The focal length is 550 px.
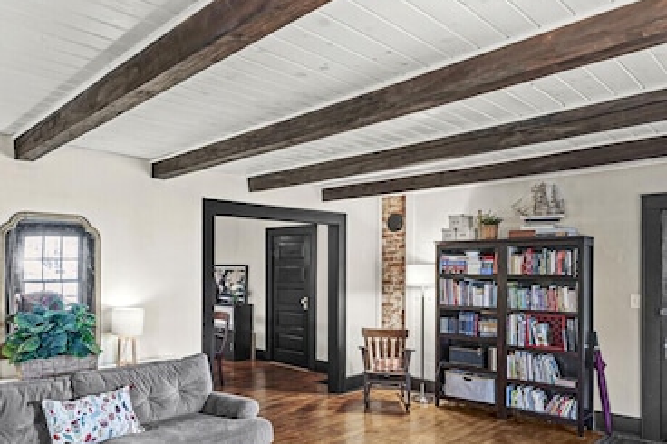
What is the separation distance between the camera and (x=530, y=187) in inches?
237

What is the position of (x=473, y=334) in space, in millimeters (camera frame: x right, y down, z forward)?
(1448, 1197, 5968)

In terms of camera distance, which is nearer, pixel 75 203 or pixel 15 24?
pixel 15 24

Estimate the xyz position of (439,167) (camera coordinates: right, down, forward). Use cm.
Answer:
(96, -49, 541)

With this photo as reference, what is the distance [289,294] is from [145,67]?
5.95m

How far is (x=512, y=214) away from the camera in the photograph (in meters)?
6.13

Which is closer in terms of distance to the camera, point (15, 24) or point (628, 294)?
point (15, 24)

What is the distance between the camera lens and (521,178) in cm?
565

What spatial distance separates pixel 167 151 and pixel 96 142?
1.90ft

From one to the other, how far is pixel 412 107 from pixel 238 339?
254 inches

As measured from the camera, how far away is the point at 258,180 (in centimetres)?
569

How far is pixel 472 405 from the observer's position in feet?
19.8

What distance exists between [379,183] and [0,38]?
4185 mm

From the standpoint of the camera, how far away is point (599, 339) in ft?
18.1

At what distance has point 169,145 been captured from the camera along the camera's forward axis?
14.3 feet

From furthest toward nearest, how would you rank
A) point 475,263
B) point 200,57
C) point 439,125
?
1. point 475,263
2. point 439,125
3. point 200,57

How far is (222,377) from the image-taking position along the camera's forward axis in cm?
671

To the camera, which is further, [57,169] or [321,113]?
[57,169]

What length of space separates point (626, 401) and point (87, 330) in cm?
478

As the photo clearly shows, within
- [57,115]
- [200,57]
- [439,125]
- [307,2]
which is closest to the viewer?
[307,2]

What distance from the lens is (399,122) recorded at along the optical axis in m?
3.87

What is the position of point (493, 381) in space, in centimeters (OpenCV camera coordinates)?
(161, 164, 577)

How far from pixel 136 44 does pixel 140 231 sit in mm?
2535
